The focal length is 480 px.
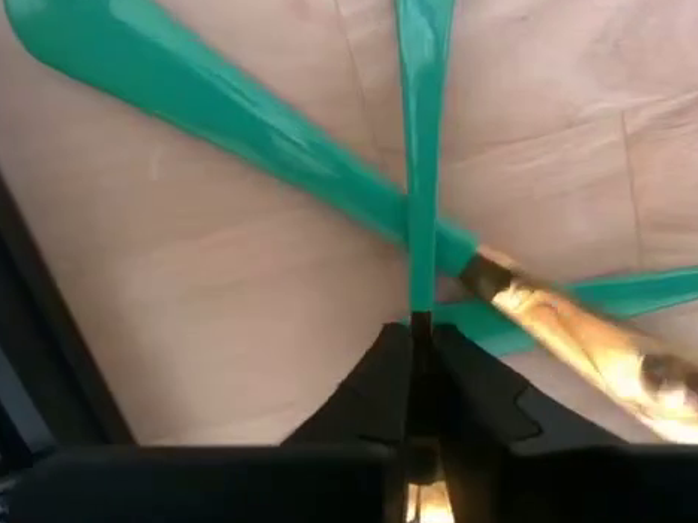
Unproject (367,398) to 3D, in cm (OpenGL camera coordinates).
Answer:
(0.3, -2.0, -6.9)

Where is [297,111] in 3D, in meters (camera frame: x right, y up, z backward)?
(-0.010, 0.030, -0.098)

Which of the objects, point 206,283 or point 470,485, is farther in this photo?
point 206,283

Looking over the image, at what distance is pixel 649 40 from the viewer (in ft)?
0.30

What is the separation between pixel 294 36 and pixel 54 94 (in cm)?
5.0

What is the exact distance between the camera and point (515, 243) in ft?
0.34

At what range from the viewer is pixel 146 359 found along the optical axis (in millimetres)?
117

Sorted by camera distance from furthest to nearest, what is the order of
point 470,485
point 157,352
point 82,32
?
point 157,352
point 82,32
point 470,485

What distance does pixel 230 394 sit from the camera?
0.12 metres

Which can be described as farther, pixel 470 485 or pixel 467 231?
pixel 467 231

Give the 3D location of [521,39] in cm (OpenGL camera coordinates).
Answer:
(3.3, 4.3, -9.2)

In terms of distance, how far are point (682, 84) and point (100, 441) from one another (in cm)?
14.8

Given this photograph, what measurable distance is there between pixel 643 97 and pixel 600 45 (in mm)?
14

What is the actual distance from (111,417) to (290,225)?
2.57 inches

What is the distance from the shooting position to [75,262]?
11.0 centimetres

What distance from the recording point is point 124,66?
96 mm

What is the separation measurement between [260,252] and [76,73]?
1.96 inches

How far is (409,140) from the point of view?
96 millimetres

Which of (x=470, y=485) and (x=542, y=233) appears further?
(x=542, y=233)

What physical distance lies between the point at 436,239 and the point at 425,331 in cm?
2.0

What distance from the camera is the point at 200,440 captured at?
122 mm

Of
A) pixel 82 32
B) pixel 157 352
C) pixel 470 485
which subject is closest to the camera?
pixel 470 485

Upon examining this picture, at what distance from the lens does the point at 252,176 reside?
0.333 feet
